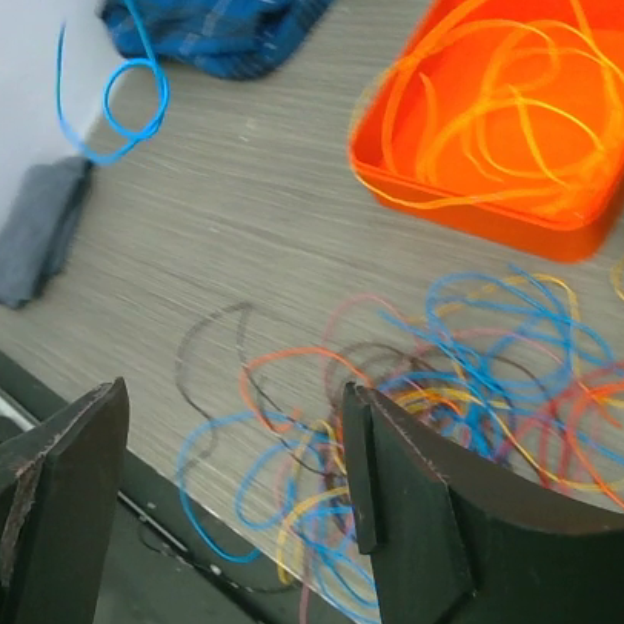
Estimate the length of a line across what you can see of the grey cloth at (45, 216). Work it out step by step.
True size ≈ 18.7 cm
Endpoints: (6, 304), (72, 157)
Size in the image = √((72 - 6)² + (304 - 157)²) = 161 px
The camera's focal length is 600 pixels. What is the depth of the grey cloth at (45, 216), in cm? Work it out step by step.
Depth = focal length × true size / size in the image = 600 × 18.7 / 161 = 69.7 cm
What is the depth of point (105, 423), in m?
0.128
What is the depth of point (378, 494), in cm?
12.1
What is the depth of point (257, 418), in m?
0.482
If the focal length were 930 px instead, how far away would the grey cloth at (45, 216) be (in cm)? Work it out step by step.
Depth = focal length × true size / size in the image = 930 × 18.7 / 161 = 108.0 cm
